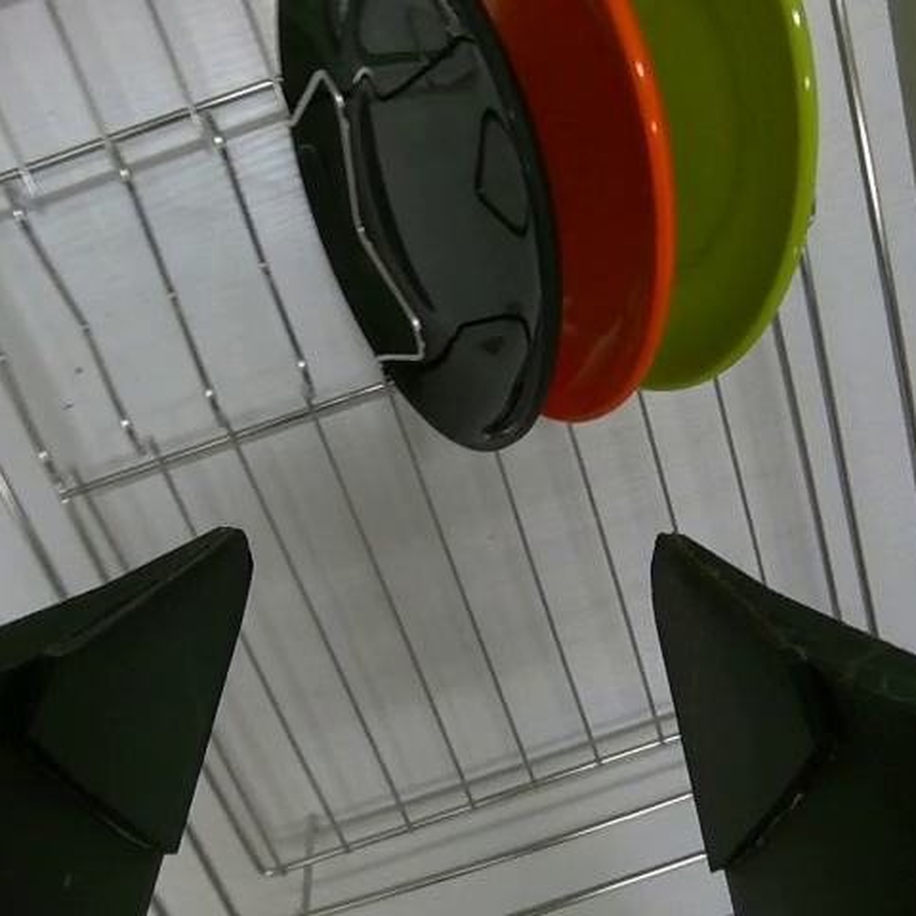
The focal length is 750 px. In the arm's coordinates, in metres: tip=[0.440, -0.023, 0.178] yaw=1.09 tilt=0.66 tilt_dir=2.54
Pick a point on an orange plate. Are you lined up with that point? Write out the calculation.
Orange plate: at (577, 52)
Spot straight below the gripper: (425, 415)
Gap right in the picture ≈ 0.029 m
Gap up in the picture ≈ 0.098 m
Picture right, in the arm's axes = (cos(yaw), sin(yaw)) = (cos(1.09), sin(1.09)) = (0.462, 0.887)
Picture up, in the arm's axes = (-sin(yaw), cos(yaw)) = (-0.887, 0.462)
Move = gap right × picture right + gap up × picture up = 0.029 × (0.462, 0.887) + 0.098 × (-0.887, 0.462) = (-0.074, 0.071) m
Target = tip + move = (0.440, -0.023) + (-0.074, 0.071) = (0.366, 0.048) m
Distance to move = √((-0.074)² + 0.071²) = 0.103 m
Lined up (within 0.02 m)? 0.103 ≥ 0.02, so no
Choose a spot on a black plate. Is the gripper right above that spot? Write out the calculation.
Black plate: at (445, 180)
Spot straight below the gripper: (425, 415)
Gap right in the picture ≈ 0.002 m
Gap up in the picture ≈ 0.076 m
Picture right, in the arm's axes = (cos(yaw), sin(yaw)) = (cos(1.09), sin(1.09)) = (0.462, 0.887)
Picture up, in the arm's axes = (-sin(yaw), cos(yaw)) = (-0.887, 0.462)
Move = gap right × picture right + gap up × picture up = 0.002 × (0.462, 0.887) + 0.076 × (-0.887, 0.462) = (-0.066, 0.037) m
Target = tip + move = (0.440, -0.023) + (-0.066, 0.037) = (0.374, 0.014) m
Distance to move = √((-0.066)² + 0.037²) = 0.076 m
Lined up (within 0.02 m)? 0.076 ≥ 0.02, so no
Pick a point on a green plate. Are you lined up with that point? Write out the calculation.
Green plate: at (735, 58)
Spot straight below the gripper: (425, 415)
Gap right in the picture ≈ 0.064 m
Gap up in the picture ≈ 0.100 m
Picture right, in the arm's axes = (cos(yaw), sin(yaw)) = (cos(1.09), sin(1.09)) = (0.462, 0.887)
Picture up, in the arm's axes = (-sin(yaw), cos(yaw)) = (-0.887, 0.462)
Move = gap right × picture right + gap up × picture up = 0.064 × (0.462, 0.887) + 0.100 × (-0.887, 0.462) = (-0.059, 0.103) m
Target = tip + move = (0.440, -0.023) + (-0.059, 0.103) = (0.381, 0.080) m
Distance to move = √((-0.059)² + 0.103²) = 0.119 m
Lined up (within 0.02 m)? 0.119 ≥ 0.02, so no
